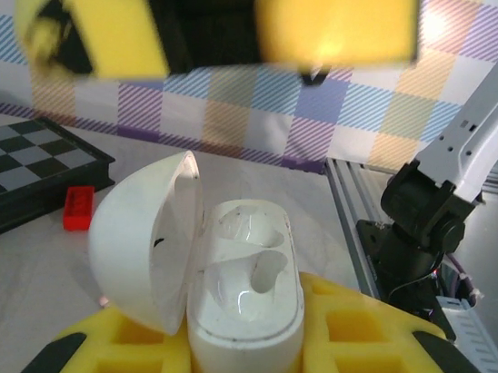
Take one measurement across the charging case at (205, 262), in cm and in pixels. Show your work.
True span: about 4.0 cm
Edges: (111, 191), (301, 336)
Span in pixels = sqrt((301 - 111)^2 + (336 - 191)^2) = 239 px
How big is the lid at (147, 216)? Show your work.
True span: about 2.8 cm
Edges: (128, 316), (158, 162)
Span in pixels = sqrt((158 - 128)^2 + (316 - 162)^2) = 157 px
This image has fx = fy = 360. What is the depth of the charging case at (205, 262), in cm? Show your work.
Distance = focal length * true span / span in pixels = 360 * 4.0 / 239 = 6.0 cm
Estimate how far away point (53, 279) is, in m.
0.368
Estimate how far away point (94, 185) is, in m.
0.503
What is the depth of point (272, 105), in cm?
70.5
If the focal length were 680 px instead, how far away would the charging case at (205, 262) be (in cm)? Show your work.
Distance = focal length * true span / span in pixels = 680 * 4.0 / 239 = 11.4 cm
